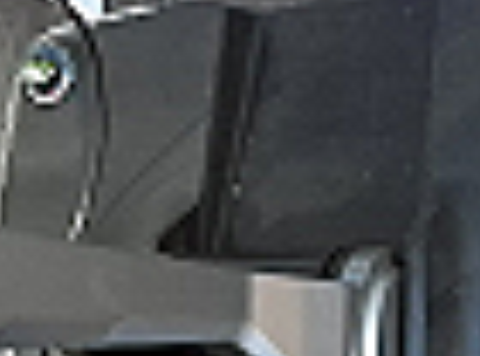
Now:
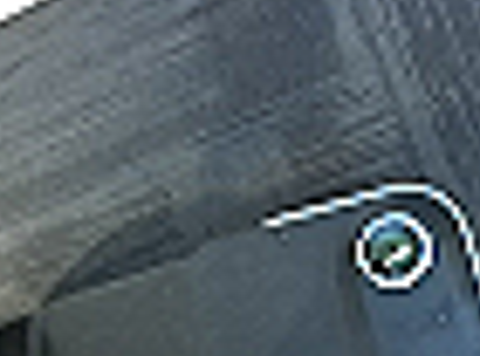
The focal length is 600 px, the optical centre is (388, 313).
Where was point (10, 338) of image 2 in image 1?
[240, 22]
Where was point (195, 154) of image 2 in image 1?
out of view
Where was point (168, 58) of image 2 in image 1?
out of view
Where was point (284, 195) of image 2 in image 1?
out of view
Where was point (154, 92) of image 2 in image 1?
out of view
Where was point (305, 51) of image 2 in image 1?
out of view
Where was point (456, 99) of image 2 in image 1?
out of view
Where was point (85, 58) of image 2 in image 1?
out of view
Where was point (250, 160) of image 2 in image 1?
out of view
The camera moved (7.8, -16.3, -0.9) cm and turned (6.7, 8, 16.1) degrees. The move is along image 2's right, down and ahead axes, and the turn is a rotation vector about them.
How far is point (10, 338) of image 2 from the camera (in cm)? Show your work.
Same point in image 1: (240, 22)
Lens distortion: small
Corrected for the turn = (240, 22) rotated by (-6.7, -8, -16.1) degrees = (90, 154)
Shift in y = 154 - 338 = -184 px
Pixels from centre = 154 - 313 = -159 px
Depth = (focal length * move down - pixels from centre * move ahead) / shift = (600 * (-16.3) - (-159) * (-0.9)) / (-184) = (-9780 - 143.1) / (-184) = -9923.1 / (-184) = 53.9 cm
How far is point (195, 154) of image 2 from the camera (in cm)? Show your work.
Same point in image 1: out of view, so can't triangulate
Depth by eye ~ 79.0 cm
